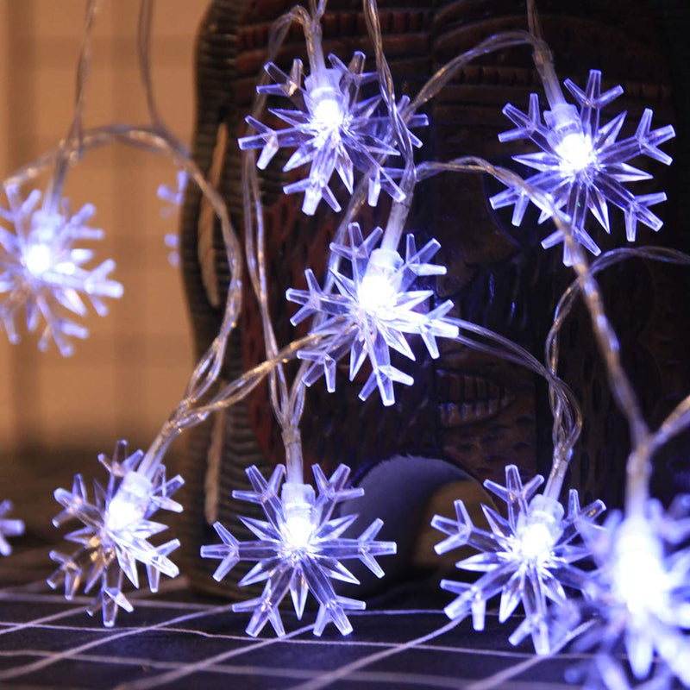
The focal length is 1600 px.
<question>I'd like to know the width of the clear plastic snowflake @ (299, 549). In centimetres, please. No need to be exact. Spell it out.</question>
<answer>Four centimetres</answer>
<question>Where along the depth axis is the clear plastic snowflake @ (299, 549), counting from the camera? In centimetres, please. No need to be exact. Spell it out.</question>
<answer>Thirty-six centimetres</answer>
